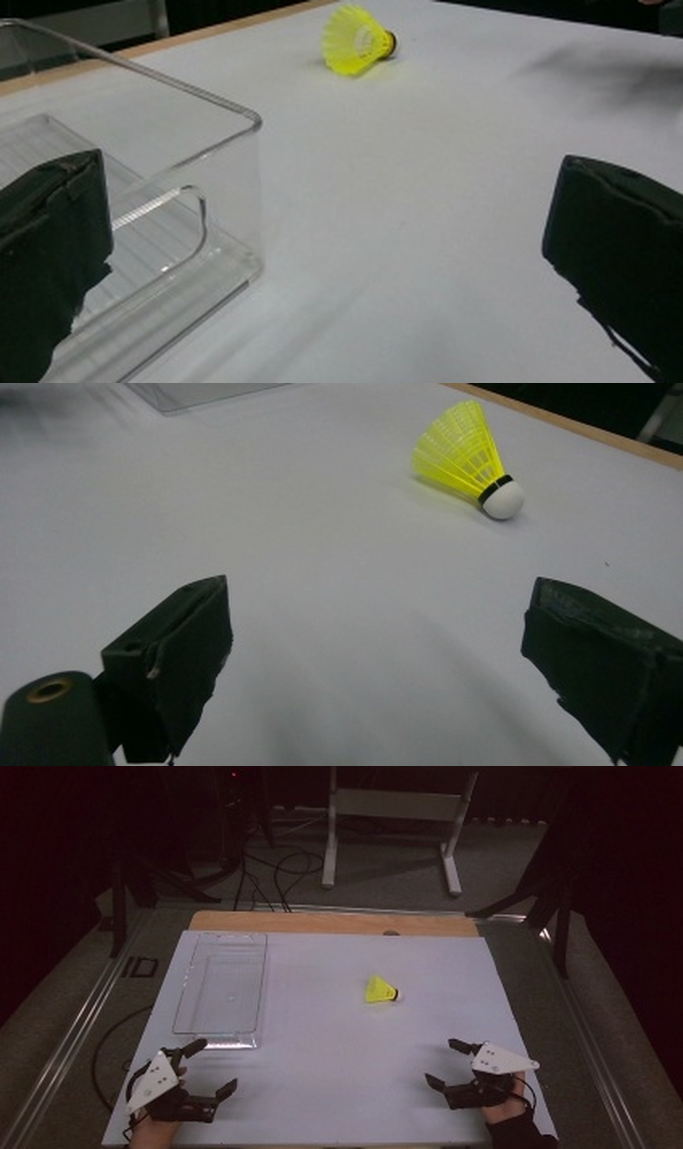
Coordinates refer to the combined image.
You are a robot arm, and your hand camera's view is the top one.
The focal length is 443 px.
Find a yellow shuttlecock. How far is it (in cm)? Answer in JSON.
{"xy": [358, 39], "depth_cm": 43.6}
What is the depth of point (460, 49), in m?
0.472
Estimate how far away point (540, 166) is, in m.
0.281
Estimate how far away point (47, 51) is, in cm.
30.0
